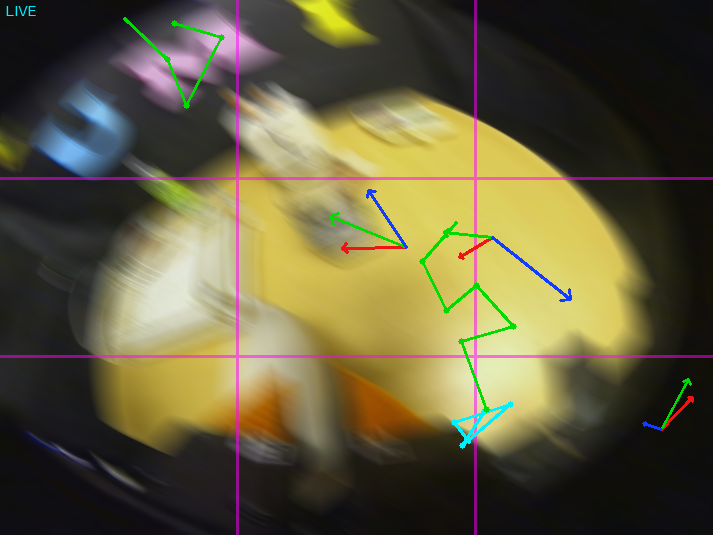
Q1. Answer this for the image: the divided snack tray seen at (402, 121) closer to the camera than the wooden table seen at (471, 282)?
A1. no

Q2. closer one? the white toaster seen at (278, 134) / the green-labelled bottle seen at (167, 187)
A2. The white toaster, I think.

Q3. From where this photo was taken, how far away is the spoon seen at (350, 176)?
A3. Depth: 16.6 cm.

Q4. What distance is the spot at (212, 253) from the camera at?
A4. 24.5 cm from the camera.

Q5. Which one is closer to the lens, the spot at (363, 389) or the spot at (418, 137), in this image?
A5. The spot at (363, 389) is in front.

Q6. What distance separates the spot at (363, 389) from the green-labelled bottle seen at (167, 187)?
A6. Straight line: 51.0 cm.

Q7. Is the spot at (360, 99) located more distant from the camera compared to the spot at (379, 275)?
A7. yes

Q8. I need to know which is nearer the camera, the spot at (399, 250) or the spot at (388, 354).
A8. Going with the spot at (388, 354).

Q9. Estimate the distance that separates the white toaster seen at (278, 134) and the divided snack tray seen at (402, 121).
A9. About 24.9 cm, straight-line.

